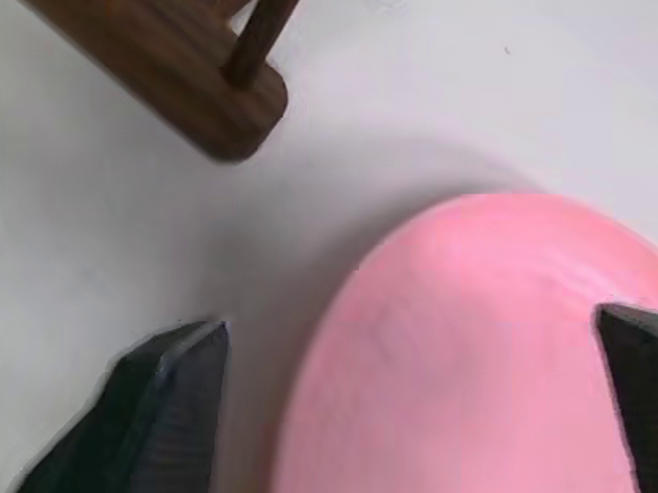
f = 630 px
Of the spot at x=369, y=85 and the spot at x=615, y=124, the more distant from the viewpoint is the spot at x=615, y=124.
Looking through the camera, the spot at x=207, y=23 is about 17.5 centimeters away.
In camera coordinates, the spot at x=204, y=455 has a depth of 8.2 centimeters.
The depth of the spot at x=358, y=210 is 18.0 centimeters.
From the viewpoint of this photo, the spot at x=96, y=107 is 16.1 centimeters away.
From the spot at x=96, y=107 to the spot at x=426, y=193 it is 9.6 centimeters.
